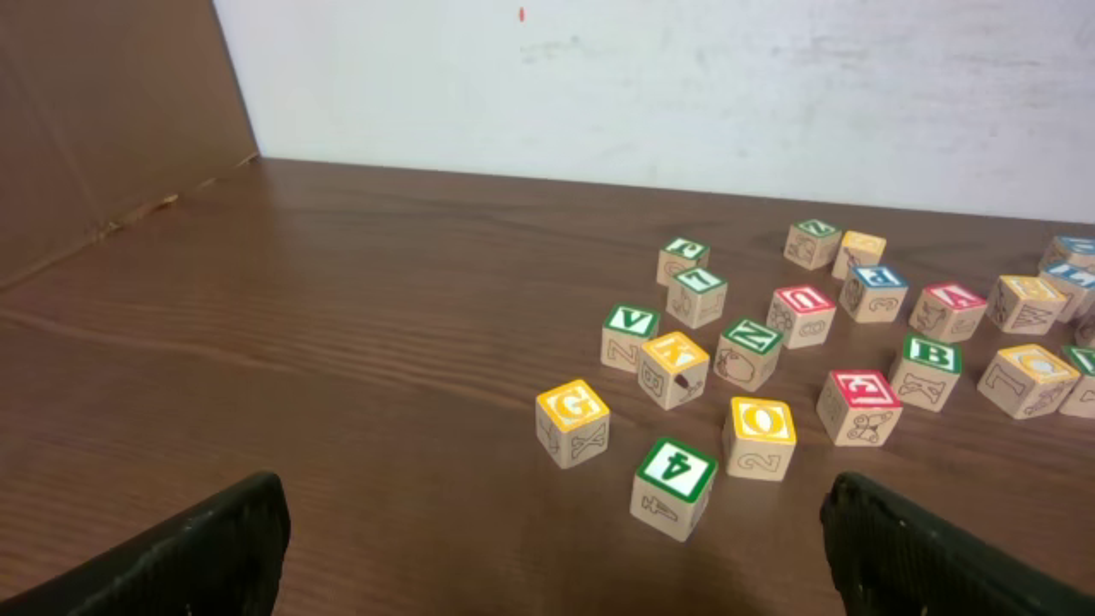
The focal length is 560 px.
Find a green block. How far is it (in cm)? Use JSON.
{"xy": [678, 469], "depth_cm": 26.0}
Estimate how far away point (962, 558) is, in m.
0.065
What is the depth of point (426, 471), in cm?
29.7
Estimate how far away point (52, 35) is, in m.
0.465
